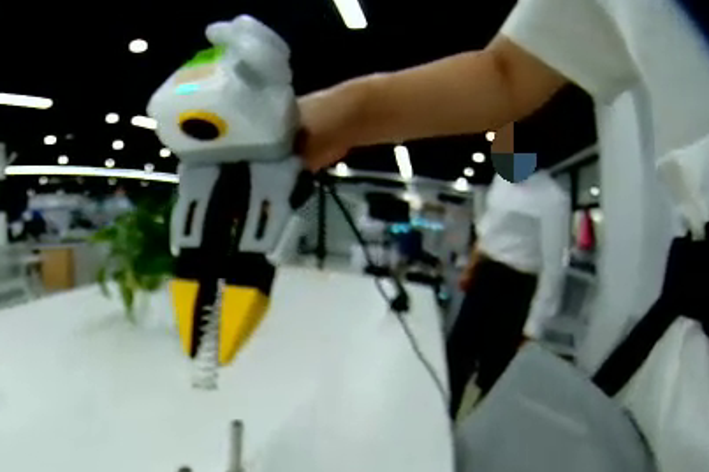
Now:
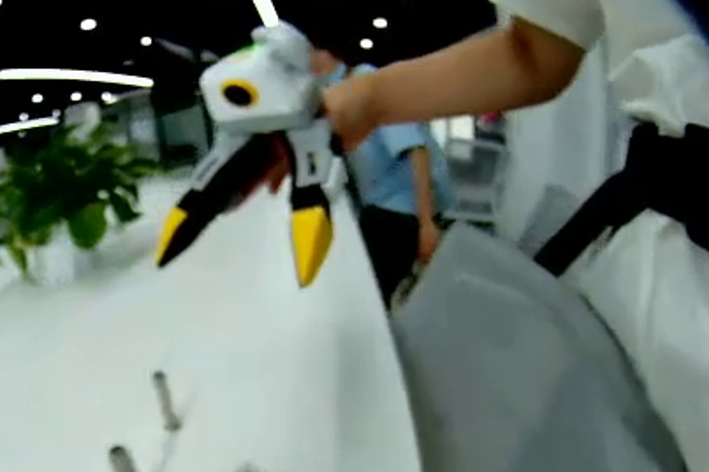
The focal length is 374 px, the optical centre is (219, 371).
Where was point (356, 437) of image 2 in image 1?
out of view
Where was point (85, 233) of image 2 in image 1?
hidden
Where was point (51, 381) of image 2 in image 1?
[133, 408]
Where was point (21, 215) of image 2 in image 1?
[138, 258]
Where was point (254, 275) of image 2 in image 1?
[339, 365]
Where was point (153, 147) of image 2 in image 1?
hidden
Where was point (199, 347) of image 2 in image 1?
[276, 415]
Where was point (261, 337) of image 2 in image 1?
[334, 418]
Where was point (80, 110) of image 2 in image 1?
hidden
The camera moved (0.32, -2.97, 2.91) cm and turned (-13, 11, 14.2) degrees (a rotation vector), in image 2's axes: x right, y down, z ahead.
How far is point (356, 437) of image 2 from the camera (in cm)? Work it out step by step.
Same point in image 1: out of view, so can't triangulate
Depth ≈ 29.3 cm
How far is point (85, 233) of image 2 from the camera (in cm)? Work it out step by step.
Same point in image 1: hidden, so can't triangulate
Depth ≈ 60.4 cm
